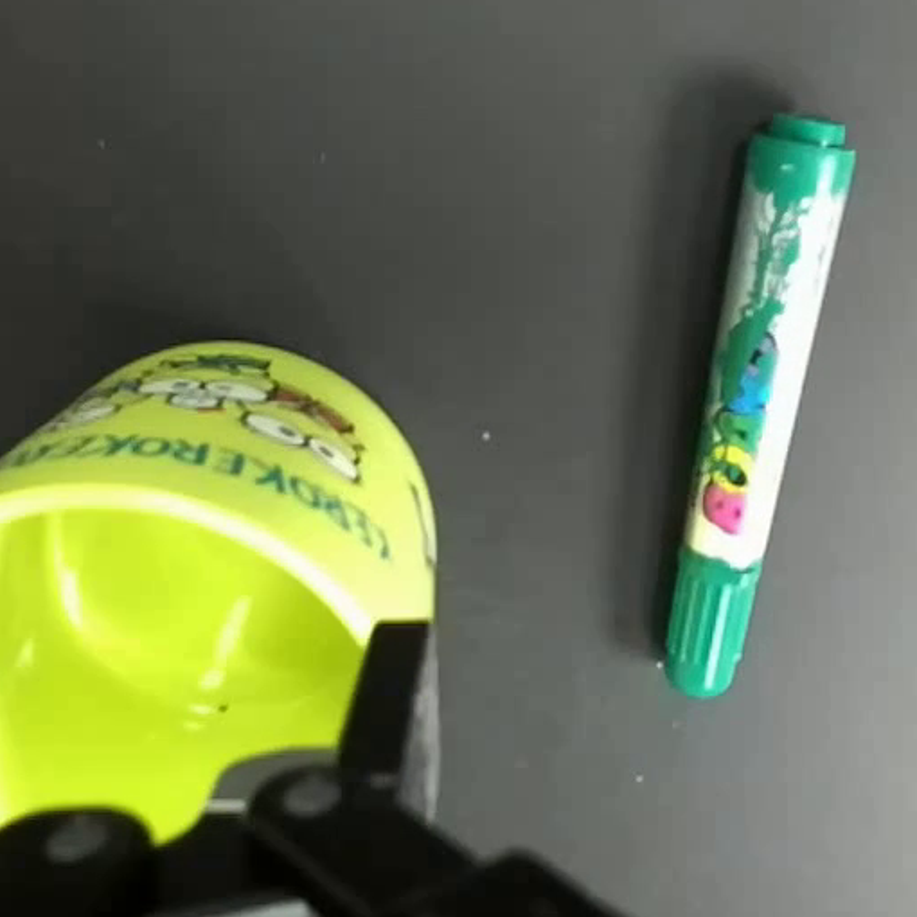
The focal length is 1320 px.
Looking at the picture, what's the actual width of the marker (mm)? A grasp on the marker requires a jaw opening of about 18 millimeters.
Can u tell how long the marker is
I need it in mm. Tip to tip, the marker measures about 119 millimeters.
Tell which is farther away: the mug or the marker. Comparing how far the mug and the marker are from the camera, the farther is the marker.
